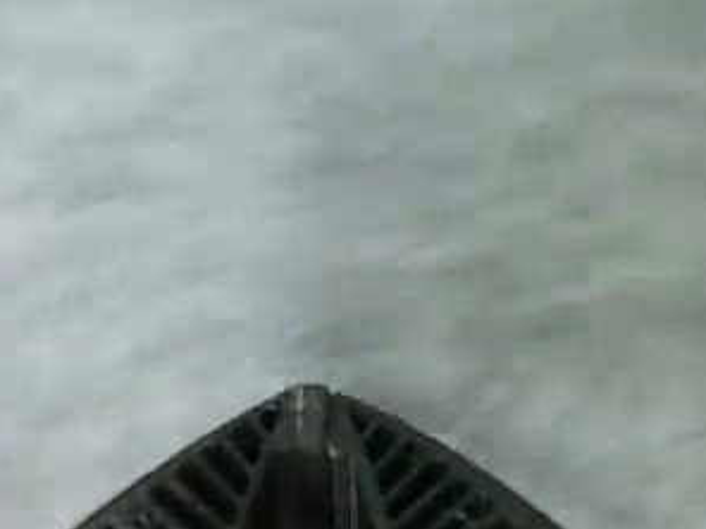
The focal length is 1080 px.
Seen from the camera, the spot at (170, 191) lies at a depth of 5.1 inches.
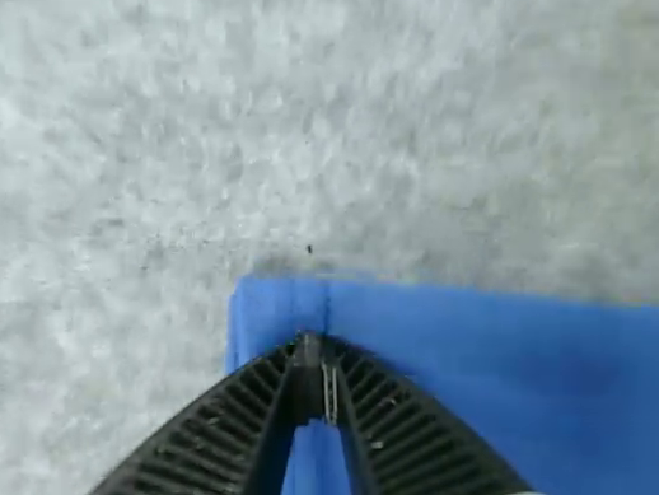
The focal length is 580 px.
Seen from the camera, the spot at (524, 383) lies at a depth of 4.9 inches.
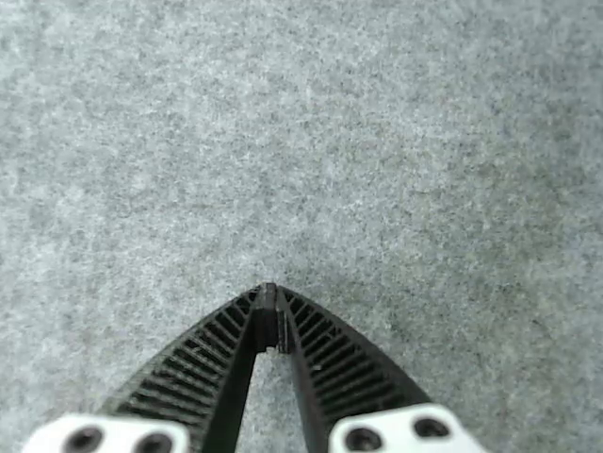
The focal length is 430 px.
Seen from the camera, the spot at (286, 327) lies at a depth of 4.3 inches.
